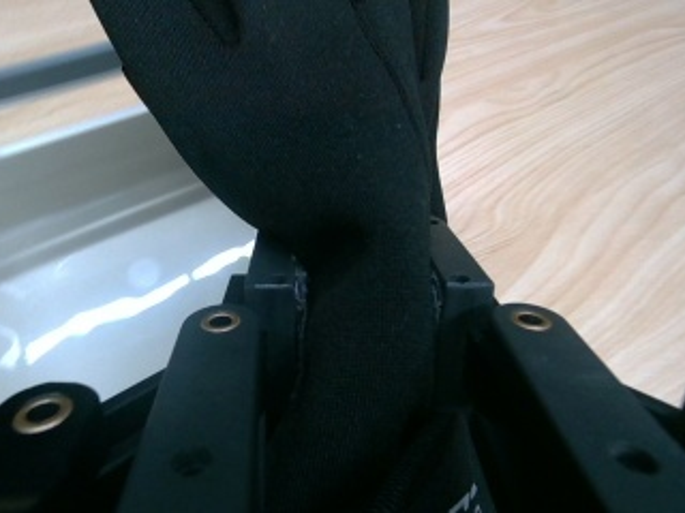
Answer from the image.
How much is the distance from the point at column 204, row 387 to the point at column 457, row 161? Use centimetres. Just the number.
=> 28
Estimate, in the real 3D scene, the distance from the point at column 504, row 206 to the point at column 249, row 110. Use centimetres. Just the number.
=> 25
Tell me the distance between the camera and the point at column 249, row 110. Use centimetres. Just the number.
=> 8
How much distance separates the camera from the point at column 204, row 387? Use centimetres. Just the number.
=> 6
I need the actual distance from the point at column 335, row 216 to the point at column 86, row 484, not the on-screen one. Use centimetres. Just the number.
=> 6
Along the viewing direction, how far away is the point at column 335, row 216? Use centimetres. Just the number.
=> 9
